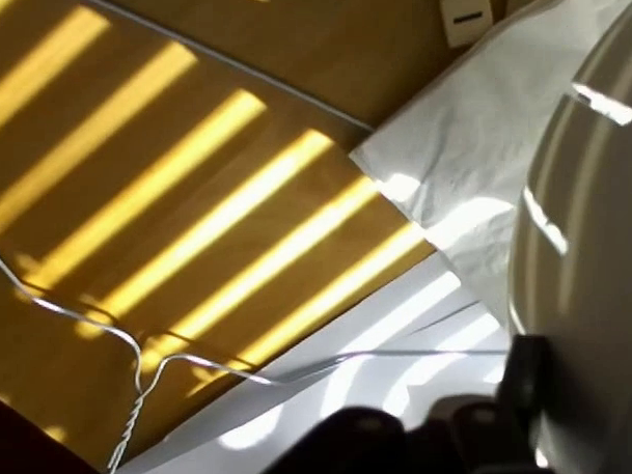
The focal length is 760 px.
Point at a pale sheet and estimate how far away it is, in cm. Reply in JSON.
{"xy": [215, 472], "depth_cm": 36.2}
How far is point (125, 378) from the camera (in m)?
0.342
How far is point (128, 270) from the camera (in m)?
0.318
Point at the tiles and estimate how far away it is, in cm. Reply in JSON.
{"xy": [466, 19], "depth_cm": 28.6}
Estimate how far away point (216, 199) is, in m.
0.308
